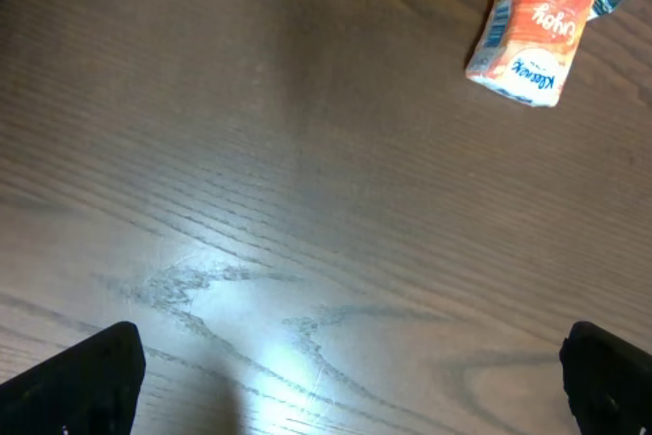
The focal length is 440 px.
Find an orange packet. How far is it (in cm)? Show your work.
Position in the image: (521, 62)
Endpoints: (490, 15), (575, 47)
Size in pixels = sqrt((575 - 490)^2 + (47 - 15)^2) = 91 px
Physical size ≈ 5.3 cm
Distance from the camera = focal length * physical size / size in pixels = 440 * 5.3 / 91 = 25.6 cm
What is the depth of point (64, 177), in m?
0.25
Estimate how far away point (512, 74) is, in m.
0.25
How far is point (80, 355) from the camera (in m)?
0.07
